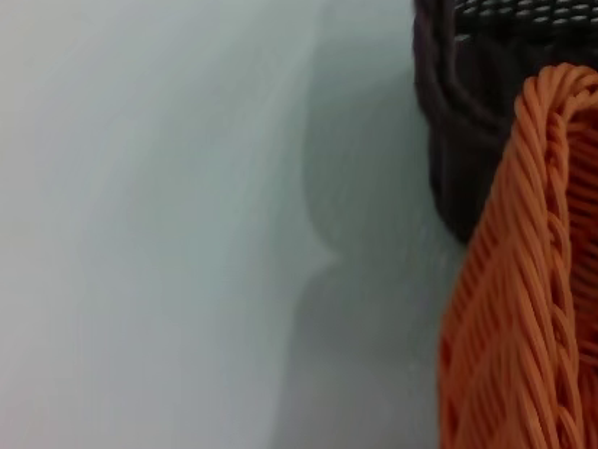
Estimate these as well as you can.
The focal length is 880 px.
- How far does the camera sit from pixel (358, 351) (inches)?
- 15.1 inches.
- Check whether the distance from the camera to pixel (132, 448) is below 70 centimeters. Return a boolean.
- True
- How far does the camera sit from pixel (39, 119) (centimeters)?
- 44.9 centimeters.
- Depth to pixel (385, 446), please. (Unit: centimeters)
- 35.7 centimeters.
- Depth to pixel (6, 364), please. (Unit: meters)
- 0.362 meters.
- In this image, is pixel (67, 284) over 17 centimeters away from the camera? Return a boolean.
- True
